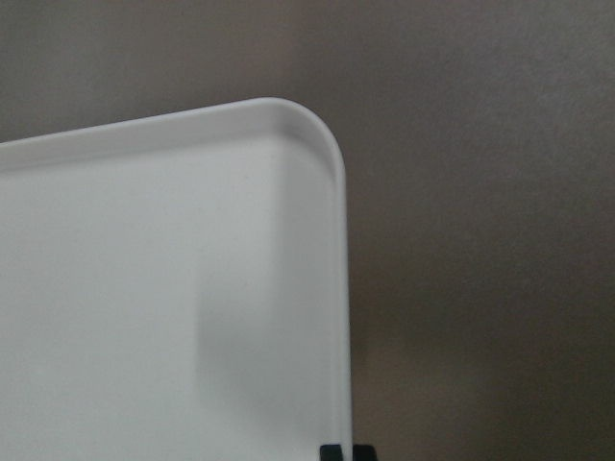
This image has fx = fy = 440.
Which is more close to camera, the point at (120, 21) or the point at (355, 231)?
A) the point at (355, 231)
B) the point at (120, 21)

A

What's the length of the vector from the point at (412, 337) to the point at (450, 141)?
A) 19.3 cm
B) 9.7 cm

B

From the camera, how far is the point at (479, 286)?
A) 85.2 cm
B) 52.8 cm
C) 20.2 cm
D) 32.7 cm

C

